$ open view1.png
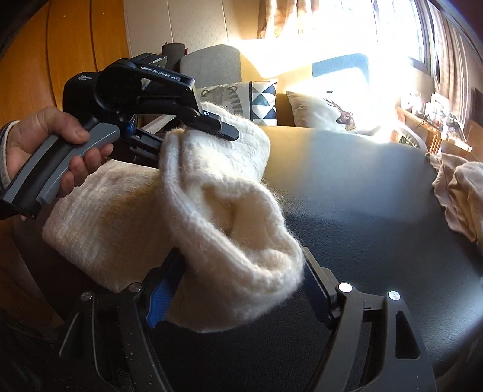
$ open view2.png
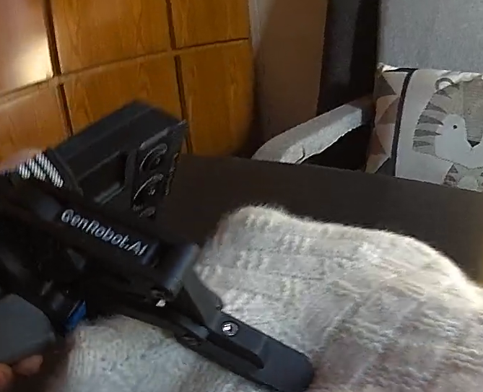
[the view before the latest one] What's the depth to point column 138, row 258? The camera is 14 cm from point column 138, row 258.
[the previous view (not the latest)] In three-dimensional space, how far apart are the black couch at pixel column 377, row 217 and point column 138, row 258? I get 27 cm.
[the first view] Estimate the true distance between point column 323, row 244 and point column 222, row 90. Looks like 90 cm.
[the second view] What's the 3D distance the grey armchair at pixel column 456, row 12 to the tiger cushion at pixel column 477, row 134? Roughly 33 cm in a straight line.
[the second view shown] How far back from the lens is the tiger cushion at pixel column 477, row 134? Estimated at 79 cm.
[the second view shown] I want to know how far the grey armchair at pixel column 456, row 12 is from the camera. Depth: 90 cm.
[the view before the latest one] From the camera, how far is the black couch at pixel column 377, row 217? Maybe 19 cm.
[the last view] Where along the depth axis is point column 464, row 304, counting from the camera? Looks like 17 cm.
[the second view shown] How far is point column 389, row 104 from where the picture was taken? 92 cm, roughly.
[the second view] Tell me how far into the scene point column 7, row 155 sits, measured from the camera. The depth is 86 cm.
